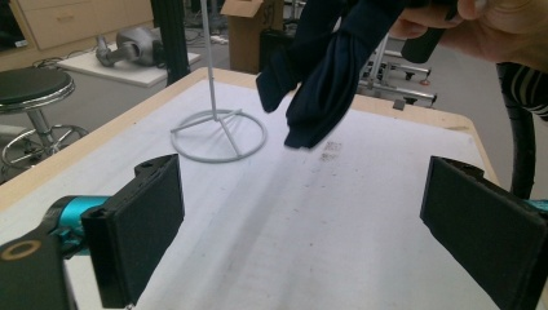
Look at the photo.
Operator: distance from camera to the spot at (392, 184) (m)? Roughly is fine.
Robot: about 0.35m
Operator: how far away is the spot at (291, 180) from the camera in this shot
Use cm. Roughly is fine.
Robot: about 35cm
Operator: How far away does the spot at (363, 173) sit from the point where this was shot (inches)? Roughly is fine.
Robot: about 14in
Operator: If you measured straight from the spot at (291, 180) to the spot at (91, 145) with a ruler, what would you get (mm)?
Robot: about 292mm
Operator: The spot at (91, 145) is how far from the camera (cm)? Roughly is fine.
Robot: about 40cm
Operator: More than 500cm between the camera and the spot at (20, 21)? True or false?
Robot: false
